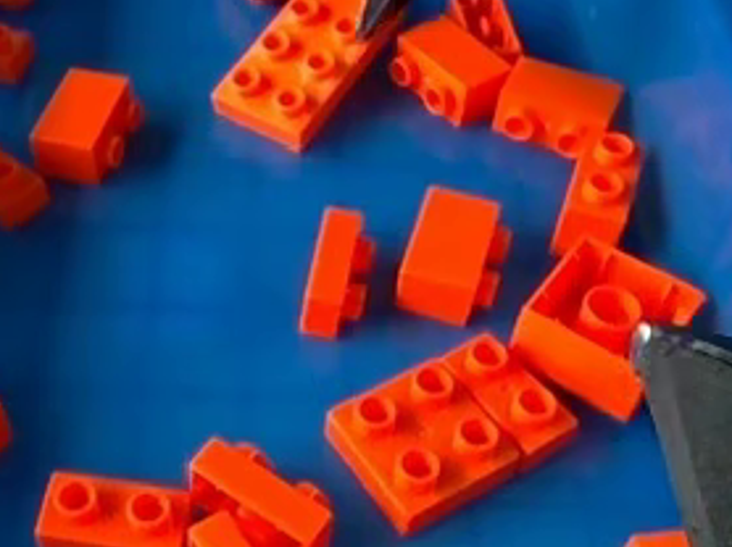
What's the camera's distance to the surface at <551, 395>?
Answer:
Looks like 22.7 centimetres.
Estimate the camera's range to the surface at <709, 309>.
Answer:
The depth is 24.6 centimetres.
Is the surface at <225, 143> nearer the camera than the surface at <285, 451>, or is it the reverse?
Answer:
It looks like the surface at <285, 451> is nearer.
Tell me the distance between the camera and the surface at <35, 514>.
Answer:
Its depth is about 20.9 centimetres.
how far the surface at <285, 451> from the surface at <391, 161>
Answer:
Roughly 9.5 centimetres in a straight line.
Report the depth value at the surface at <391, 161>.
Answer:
The depth is 28.7 centimetres.
